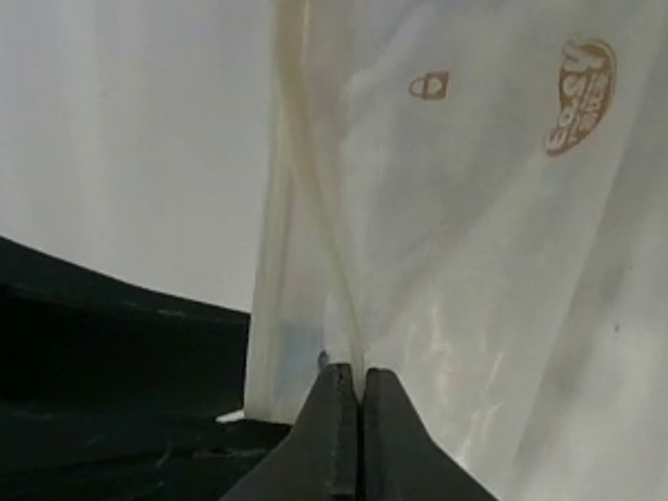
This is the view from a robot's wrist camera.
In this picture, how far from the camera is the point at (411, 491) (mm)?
about 90 mm
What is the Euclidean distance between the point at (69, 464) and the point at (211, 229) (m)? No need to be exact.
about 0.23 m
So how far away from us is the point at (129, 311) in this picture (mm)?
about 165 mm
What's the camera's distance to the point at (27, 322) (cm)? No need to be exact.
about 16 cm
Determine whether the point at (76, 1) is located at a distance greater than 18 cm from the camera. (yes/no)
yes
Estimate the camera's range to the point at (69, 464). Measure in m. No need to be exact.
about 0.13 m
